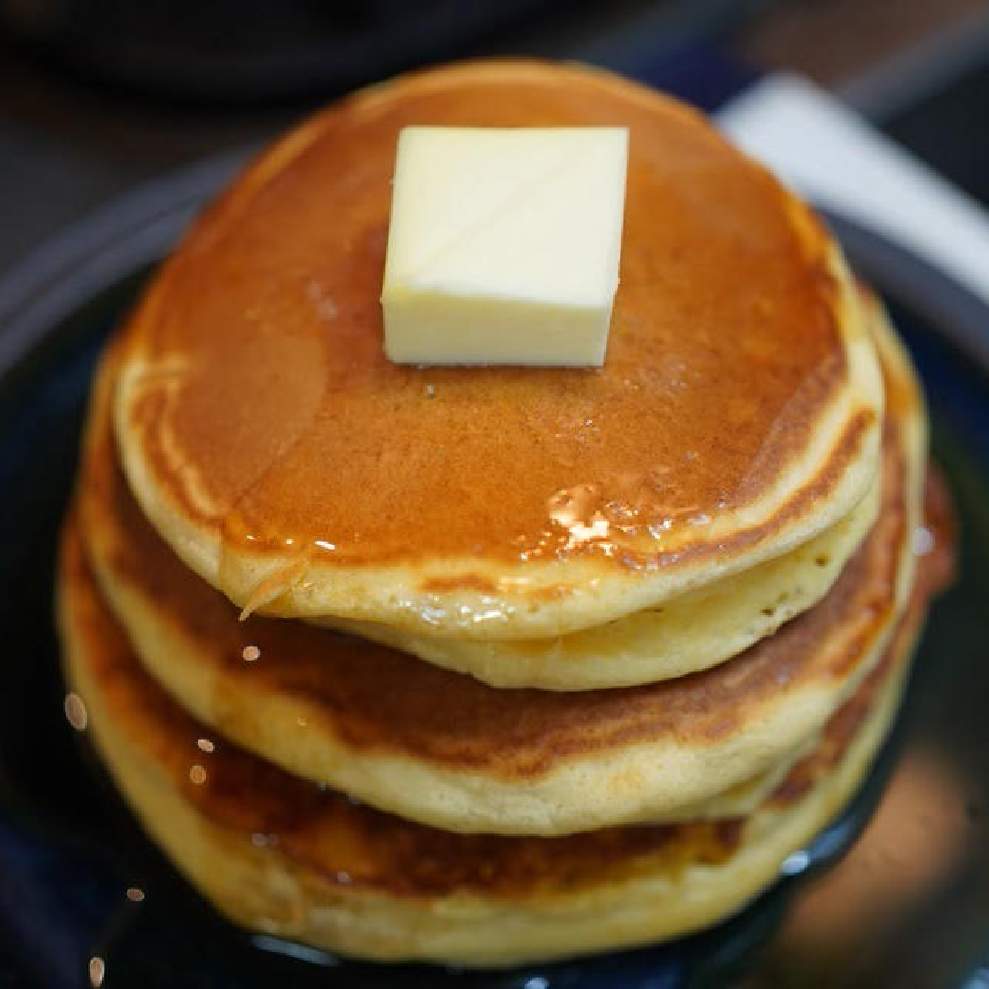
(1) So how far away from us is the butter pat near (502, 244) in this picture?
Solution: Its depth is about 25.1 cm.
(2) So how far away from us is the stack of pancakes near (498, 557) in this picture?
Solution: Its depth is about 24.1 cm.
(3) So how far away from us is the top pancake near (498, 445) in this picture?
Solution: Its depth is about 24.8 cm.
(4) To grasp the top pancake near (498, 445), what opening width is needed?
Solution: About 10.1 cm, judging by the image.
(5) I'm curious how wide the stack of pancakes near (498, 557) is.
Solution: It measures about 11.9 cm.
